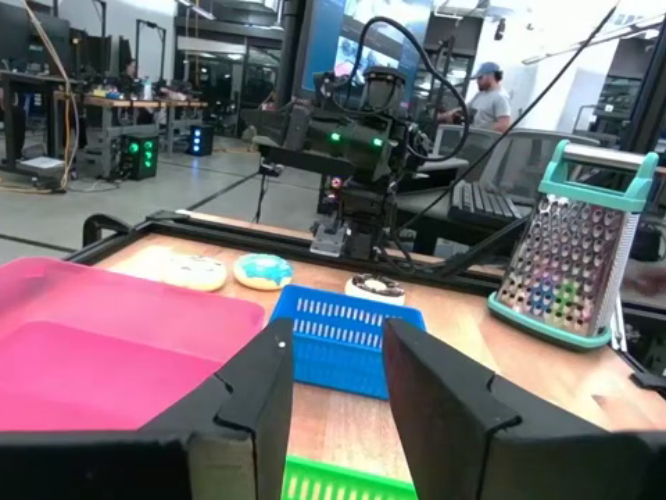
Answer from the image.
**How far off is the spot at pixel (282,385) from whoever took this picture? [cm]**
8.1

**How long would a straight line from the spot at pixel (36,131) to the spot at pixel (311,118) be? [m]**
4.622

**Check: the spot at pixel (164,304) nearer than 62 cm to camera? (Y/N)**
Y

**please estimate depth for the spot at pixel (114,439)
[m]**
0.034

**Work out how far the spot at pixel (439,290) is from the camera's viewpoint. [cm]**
74.1

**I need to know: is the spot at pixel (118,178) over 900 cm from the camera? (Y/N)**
N

